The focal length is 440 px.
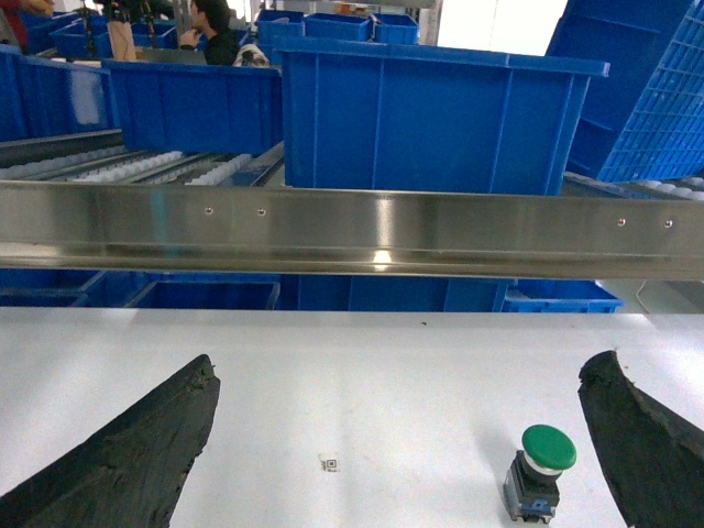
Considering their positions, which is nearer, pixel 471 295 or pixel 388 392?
pixel 388 392

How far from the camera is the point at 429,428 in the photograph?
1.381ft

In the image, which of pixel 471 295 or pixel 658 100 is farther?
pixel 471 295

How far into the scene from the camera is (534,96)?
0.458 m

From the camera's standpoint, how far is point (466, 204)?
474mm

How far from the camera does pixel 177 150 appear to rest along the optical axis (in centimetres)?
93.6

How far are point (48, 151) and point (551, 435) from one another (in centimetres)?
97.7

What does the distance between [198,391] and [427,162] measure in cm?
43.8

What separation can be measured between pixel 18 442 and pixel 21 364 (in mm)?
117

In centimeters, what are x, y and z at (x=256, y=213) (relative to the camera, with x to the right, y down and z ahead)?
(-10.5, -6.3, 47.0)

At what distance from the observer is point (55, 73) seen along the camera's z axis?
3.055 feet

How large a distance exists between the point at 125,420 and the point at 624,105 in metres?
0.775

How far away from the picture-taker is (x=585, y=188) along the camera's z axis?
0.610 meters

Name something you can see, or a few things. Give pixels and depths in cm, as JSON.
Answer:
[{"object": "green button", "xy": [541, 468], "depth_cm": 31.2}]

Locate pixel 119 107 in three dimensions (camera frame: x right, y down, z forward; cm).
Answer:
(-48.3, -34.0, 90.5)

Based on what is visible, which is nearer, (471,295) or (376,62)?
(376,62)

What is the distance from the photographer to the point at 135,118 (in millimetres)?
912

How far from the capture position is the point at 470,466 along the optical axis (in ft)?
1.266
